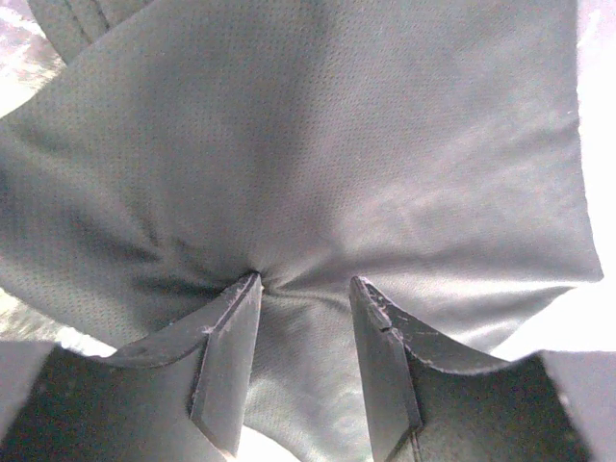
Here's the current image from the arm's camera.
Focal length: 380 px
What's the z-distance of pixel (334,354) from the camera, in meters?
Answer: About 0.174 meters.
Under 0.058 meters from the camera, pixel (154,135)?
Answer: No.
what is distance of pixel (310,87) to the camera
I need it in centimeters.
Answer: Close to 12.1 centimeters.
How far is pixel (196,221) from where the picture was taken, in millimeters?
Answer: Depth: 129 millimeters.
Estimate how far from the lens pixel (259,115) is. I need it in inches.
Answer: Looks like 4.8 inches.
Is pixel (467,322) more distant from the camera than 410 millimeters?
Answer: No.
